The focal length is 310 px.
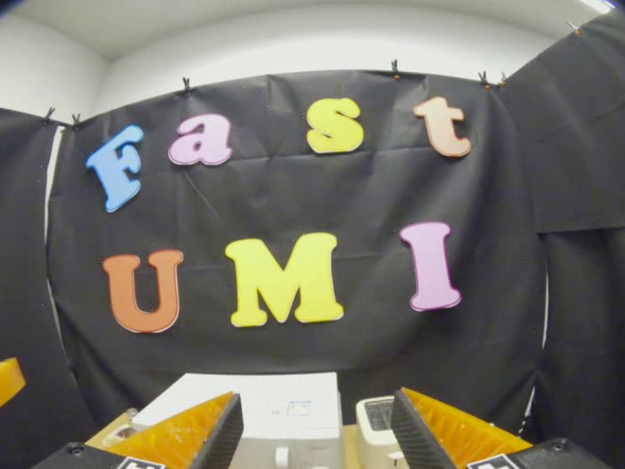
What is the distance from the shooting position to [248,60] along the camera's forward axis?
109.3cm

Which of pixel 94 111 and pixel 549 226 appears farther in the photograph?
pixel 94 111

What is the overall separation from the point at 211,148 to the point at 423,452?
3.631 feet

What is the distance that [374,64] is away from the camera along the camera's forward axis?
1.06m

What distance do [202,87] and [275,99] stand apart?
32.1cm

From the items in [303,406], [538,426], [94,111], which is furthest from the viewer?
[94,111]

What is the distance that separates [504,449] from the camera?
0.200 ft

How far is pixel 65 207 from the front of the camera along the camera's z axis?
33.05 inches

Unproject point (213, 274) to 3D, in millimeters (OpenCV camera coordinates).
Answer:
(-327, 143, 949)

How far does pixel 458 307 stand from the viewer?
879 millimetres

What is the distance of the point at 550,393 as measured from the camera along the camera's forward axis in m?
0.70

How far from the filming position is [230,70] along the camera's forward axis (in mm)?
1086

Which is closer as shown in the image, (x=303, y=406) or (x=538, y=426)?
(x=303, y=406)

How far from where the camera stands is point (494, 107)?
3.232 feet

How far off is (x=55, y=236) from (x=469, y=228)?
1.44 meters

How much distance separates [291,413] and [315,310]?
462 mm

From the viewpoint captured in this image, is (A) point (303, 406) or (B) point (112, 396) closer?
(A) point (303, 406)

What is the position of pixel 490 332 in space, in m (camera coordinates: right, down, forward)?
(0.613, 0.352, 0.853)

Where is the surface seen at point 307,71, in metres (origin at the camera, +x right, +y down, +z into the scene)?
(-0.014, -0.747, 1.049)

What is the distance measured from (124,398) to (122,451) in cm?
105.6

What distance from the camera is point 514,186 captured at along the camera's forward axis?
93.4 cm

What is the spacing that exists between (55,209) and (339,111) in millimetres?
1117

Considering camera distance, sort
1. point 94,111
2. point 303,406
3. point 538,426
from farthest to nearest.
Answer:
point 94,111 > point 538,426 > point 303,406
